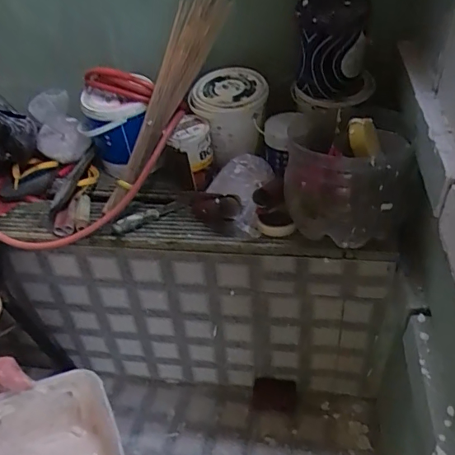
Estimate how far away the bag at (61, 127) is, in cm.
116.5
